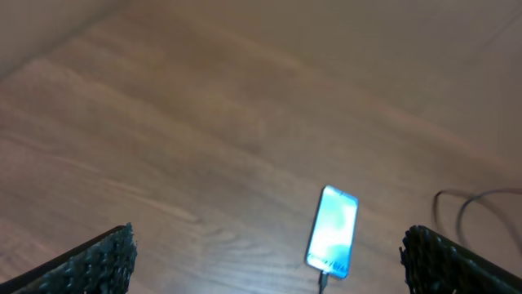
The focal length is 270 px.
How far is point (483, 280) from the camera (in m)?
0.06
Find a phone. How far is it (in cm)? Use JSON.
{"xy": [329, 252], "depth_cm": 45.8}
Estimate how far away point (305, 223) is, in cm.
48.6
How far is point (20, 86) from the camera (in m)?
0.50
